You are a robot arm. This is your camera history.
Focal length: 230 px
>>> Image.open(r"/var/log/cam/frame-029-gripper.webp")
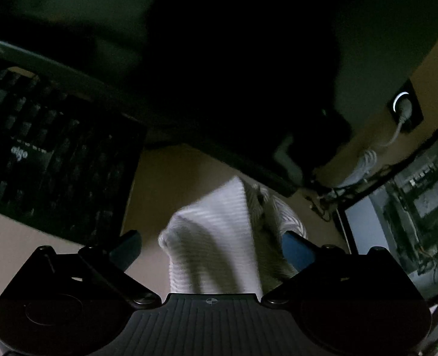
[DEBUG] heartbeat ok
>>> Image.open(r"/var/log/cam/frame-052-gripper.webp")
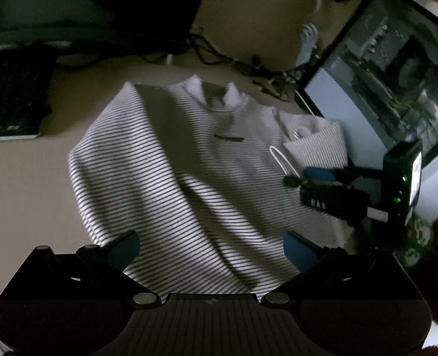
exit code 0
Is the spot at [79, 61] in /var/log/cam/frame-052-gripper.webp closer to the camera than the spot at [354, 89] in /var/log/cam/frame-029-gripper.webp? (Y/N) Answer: N
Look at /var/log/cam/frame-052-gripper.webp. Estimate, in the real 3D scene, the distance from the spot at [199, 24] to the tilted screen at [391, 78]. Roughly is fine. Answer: 42 centimeters
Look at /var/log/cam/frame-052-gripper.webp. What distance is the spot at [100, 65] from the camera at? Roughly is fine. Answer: 31 centimeters
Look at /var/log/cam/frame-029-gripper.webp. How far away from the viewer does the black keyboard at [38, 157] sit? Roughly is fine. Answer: 15 centimeters
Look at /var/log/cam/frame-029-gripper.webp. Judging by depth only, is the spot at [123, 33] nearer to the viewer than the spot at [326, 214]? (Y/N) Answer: Y
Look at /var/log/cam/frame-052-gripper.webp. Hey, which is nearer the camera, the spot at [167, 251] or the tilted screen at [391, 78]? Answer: the spot at [167, 251]
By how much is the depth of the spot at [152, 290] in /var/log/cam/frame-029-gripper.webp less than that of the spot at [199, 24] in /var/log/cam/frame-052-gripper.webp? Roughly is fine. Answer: 20 centimeters
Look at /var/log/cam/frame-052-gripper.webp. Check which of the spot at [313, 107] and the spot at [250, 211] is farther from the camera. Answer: the spot at [313, 107]
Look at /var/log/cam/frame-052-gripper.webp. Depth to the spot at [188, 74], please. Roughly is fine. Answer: 39 centimeters
